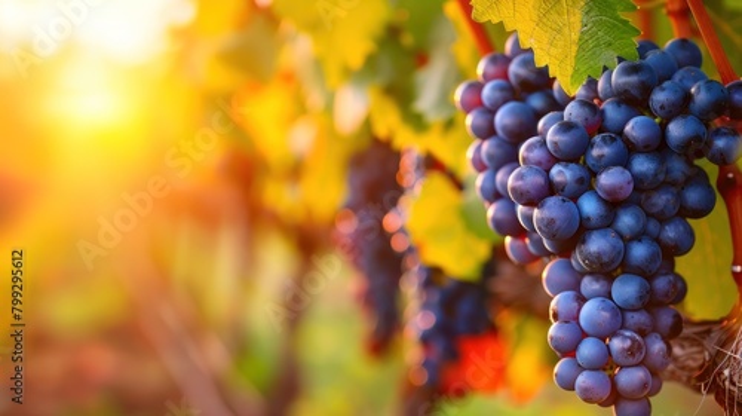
Seen from the camera, pixel (466, 256) lies at a depth of 78.0 cm.
Seen from the camera, the bunch of blue grapes located at (374, 238) lies at a depth of 94.9 cm.
Seen from the camera, pixel (558, 324) lies at a depth of 58.9 cm.
Seen from the camera, pixel (288, 9) lies at a depth of 80.8 cm.
Seen from the camera, pixel (83, 0) lies at a depth of 99.8 cm.
